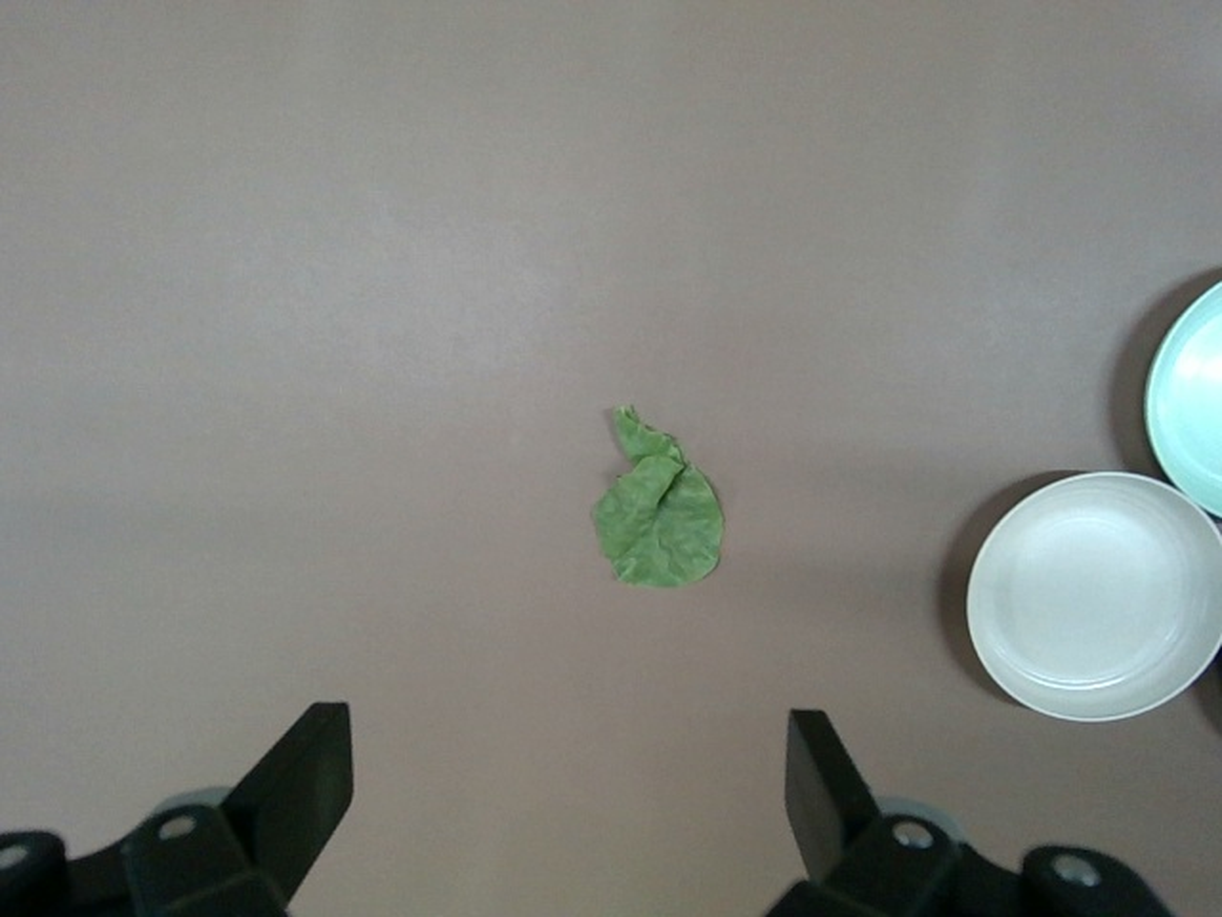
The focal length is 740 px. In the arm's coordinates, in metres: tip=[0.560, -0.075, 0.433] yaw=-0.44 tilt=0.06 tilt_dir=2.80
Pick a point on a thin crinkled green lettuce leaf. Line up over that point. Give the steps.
Thin crinkled green lettuce leaf: pixel (659, 524)
Going straight down, the gripper lands at: (637, 494)
Offset right in the picture ≈ 0.016 m
Offset up in the picture ≈ -0.025 m
Picture right, in the arm's axes = (cos(yaw), sin(yaw)) = (cos(-0.44), sin(-0.44)) = (0.905, -0.426)
Picture up, in the arm's axes = (-sin(yaw), cos(yaw)) = (0.426, 0.905)
Move = offset right × picture right + offset up × picture up = 0.016 × (0.905, -0.426) + (-0.025) × (0.426, 0.905) = (0.004, -0.029) m
New position = tip + move = (0.560, -0.075) + (0.004, -0.029) = (0.564, -0.104) m
Distance to move = √(0.004² + (-0.029)²) = 0.029 m
Lined up before the move (within 0.02 m)? 0.029 ≥ 0.02, so no
